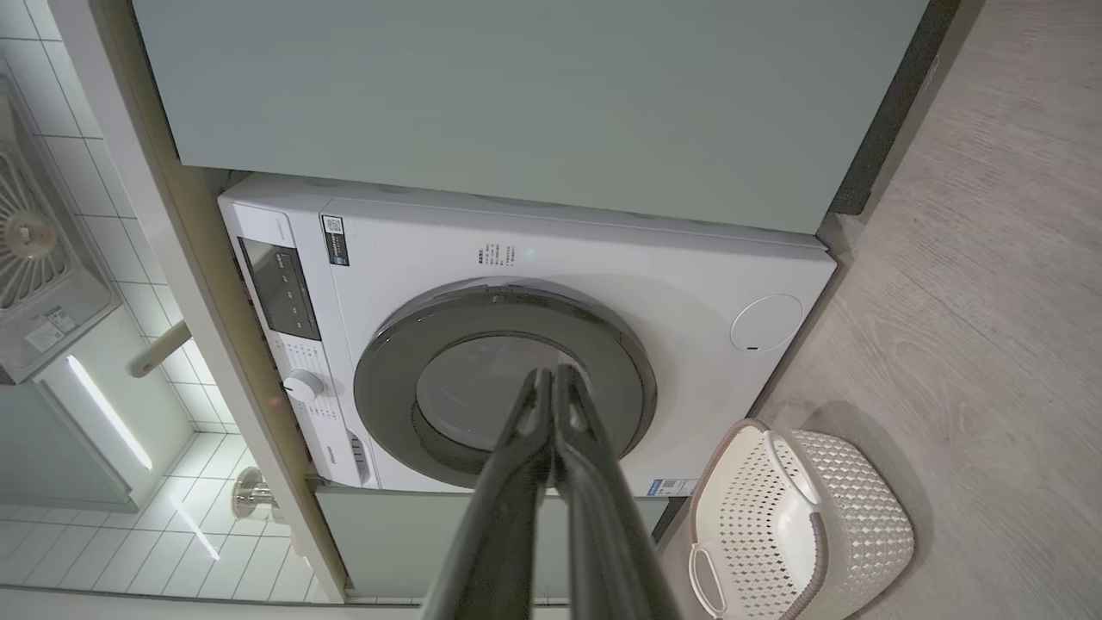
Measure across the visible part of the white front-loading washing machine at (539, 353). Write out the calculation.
Real span ≈ 81.9 cm
Opposite edges: (262, 324), (768, 378)
Apparent span = √((768 − 262)² + (378 − 324)²) = 509 px
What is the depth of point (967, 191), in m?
0.46
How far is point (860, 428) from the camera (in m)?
0.58
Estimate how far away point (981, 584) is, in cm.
40.2
